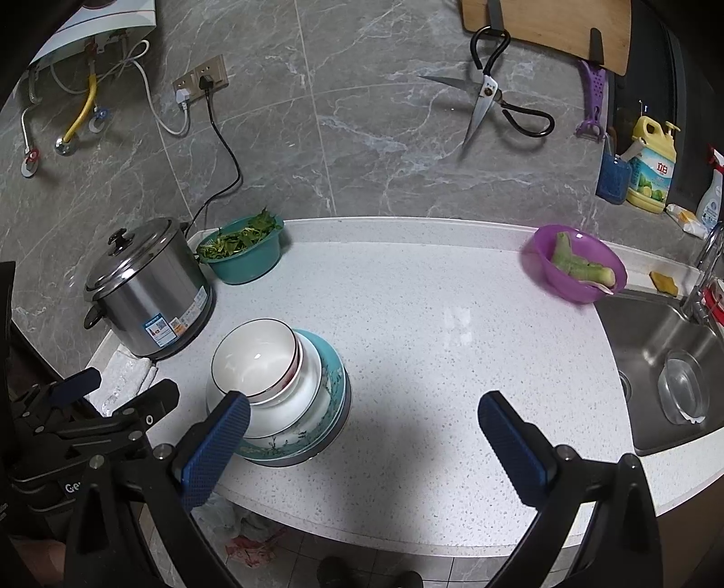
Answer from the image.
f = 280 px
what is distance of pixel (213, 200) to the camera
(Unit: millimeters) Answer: 704
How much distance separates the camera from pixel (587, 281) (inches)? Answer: 15.6
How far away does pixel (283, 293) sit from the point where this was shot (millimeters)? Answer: 534
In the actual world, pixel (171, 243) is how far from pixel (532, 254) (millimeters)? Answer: 751
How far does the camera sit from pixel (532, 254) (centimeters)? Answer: 53.8
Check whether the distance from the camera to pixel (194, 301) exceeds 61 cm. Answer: no
